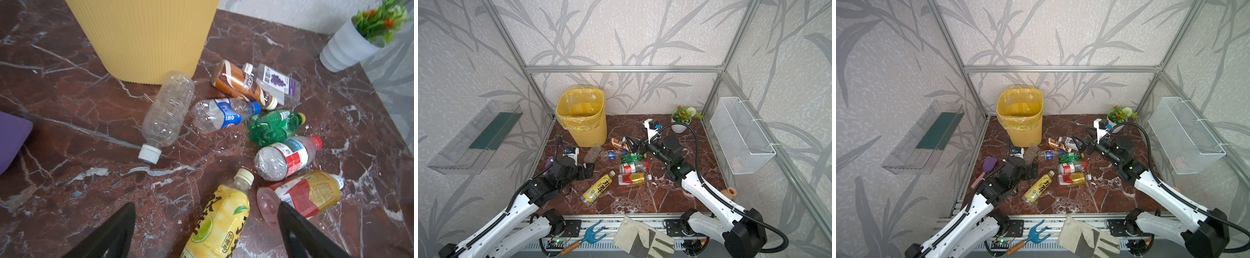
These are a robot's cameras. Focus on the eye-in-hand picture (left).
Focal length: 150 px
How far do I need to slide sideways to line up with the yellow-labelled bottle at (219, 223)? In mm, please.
Right 20mm
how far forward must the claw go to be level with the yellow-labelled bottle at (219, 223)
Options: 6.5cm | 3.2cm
6.5cm
